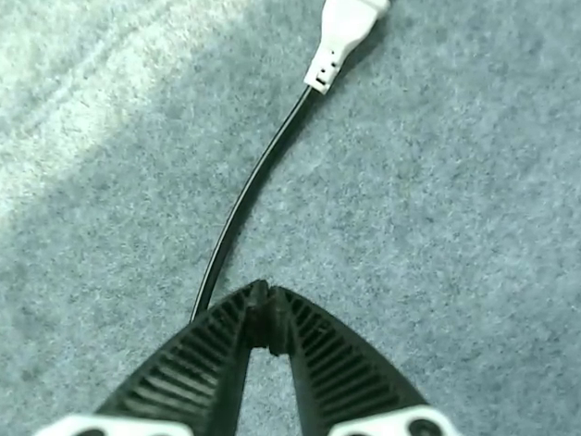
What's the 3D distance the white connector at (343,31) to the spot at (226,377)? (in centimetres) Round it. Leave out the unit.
13

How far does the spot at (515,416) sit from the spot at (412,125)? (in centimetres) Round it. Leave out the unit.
14

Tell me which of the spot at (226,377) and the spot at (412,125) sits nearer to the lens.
spot at (226,377)

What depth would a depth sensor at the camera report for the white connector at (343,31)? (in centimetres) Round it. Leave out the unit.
15

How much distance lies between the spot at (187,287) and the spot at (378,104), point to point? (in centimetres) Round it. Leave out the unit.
11

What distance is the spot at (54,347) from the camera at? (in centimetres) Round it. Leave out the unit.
18

